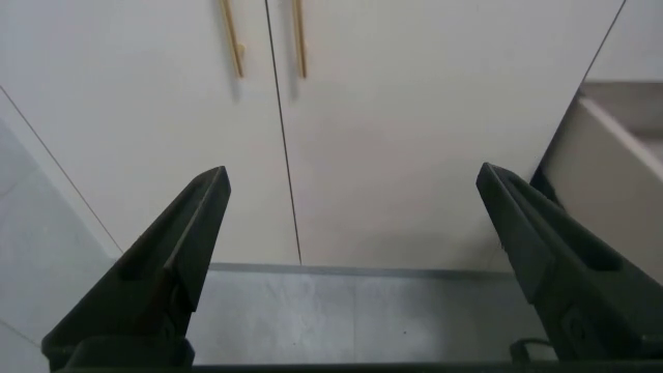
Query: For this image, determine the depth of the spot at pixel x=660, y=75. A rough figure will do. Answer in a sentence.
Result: Judging by eye, the spot at pixel x=660, y=75 is 15 inches from the camera.
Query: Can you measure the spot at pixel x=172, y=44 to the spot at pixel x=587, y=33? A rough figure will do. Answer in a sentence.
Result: Between the spot at pixel x=172, y=44 and the spot at pixel x=587, y=33, the distance is 18 inches.
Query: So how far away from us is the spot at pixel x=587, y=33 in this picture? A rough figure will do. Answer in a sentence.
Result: The camera is separated from the spot at pixel x=587, y=33 by 14 inches.
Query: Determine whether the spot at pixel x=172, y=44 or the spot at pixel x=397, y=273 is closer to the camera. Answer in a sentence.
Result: Depth-wise, of the spot at pixel x=172, y=44 and the spot at pixel x=397, y=273, the nearer is the spot at pixel x=172, y=44.
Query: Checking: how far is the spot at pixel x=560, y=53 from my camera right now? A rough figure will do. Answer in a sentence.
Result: The spot at pixel x=560, y=53 appears at a camera distance of 14 inches.
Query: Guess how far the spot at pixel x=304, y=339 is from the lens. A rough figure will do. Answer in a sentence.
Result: Judging by eye, the spot at pixel x=304, y=339 is 25 inches from the camera.
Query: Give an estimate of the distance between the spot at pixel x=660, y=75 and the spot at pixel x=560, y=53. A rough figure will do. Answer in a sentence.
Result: The spot at pixel x=660, y=75 and the spot at pixel x=560, y=53 sit about 5 inches from each other.
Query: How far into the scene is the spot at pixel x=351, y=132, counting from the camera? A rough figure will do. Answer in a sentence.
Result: The distance between the lens and the spot at pixel x=351, y=132 is 17 inches.
